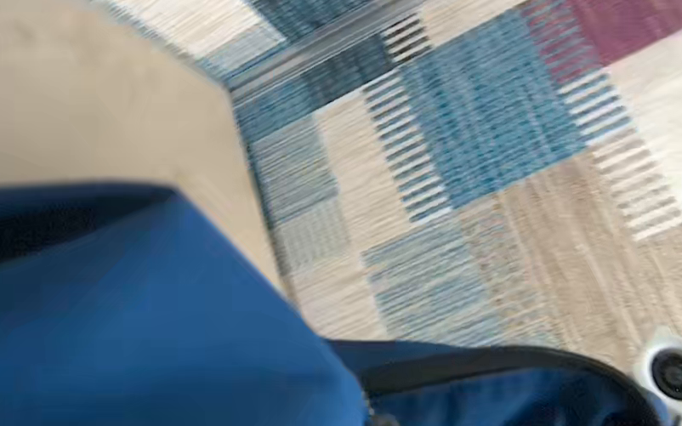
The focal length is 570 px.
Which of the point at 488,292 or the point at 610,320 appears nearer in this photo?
the point at 610,320

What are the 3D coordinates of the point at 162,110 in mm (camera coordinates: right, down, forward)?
(-205, -114, 660)

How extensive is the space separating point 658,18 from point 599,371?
2.263ft

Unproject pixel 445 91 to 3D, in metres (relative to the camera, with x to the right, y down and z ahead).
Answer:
(0.149, -0.166, 0.801)

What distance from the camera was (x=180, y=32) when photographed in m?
0.745

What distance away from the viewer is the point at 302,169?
2.863 feet

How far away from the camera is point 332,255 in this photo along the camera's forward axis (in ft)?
2.758

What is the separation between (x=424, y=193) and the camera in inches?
31.47

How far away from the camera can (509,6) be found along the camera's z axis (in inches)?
30.65

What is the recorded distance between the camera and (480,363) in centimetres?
16.5

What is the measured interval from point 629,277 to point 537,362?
0.602 m

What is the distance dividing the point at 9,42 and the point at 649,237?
70.0 centimetres

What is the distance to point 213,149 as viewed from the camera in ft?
2.442

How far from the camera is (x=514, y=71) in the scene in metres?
0.767

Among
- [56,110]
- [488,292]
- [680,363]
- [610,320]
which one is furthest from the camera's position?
[488,292]

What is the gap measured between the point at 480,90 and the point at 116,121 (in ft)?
1.557

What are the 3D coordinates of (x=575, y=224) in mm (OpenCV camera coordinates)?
(297, 10, 721)

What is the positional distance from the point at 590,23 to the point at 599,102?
0.105m

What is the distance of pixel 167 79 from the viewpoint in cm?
69.5

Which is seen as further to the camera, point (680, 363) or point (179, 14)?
point (179, 14)

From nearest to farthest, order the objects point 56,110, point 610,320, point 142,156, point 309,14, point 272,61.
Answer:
1. point 56,110
2. point 142,156
3. point 610,320
4. point 309,14
5. point 272,61

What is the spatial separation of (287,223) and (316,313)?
5.15 inches
